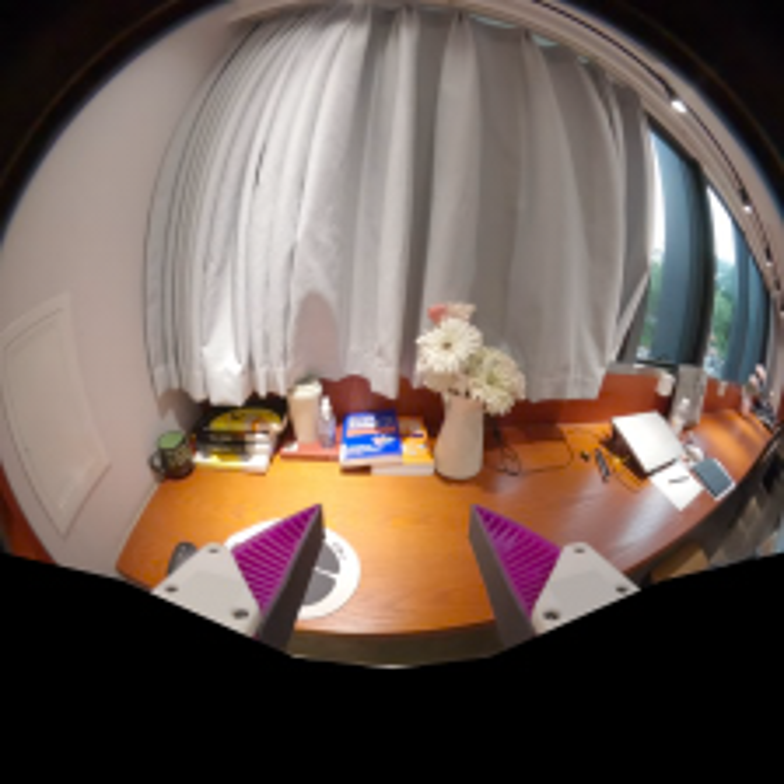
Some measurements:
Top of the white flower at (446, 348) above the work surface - 362 mm.
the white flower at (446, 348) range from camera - 570 mm.
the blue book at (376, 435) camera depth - 770 mm.
